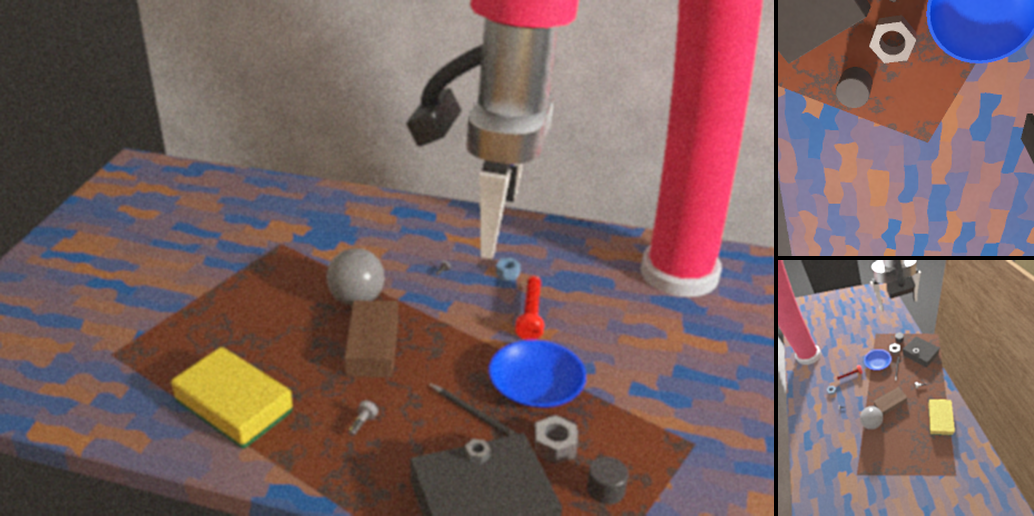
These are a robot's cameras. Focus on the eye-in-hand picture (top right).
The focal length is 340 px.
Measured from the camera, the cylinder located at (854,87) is 333 millimeters away.
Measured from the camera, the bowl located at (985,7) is 305 millimeters away.
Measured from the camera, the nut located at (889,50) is 325 millimeters away.
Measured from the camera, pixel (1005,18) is 311 millimeters away.
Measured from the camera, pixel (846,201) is 467 millimeters away.
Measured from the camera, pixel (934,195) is 453 millimeters away.
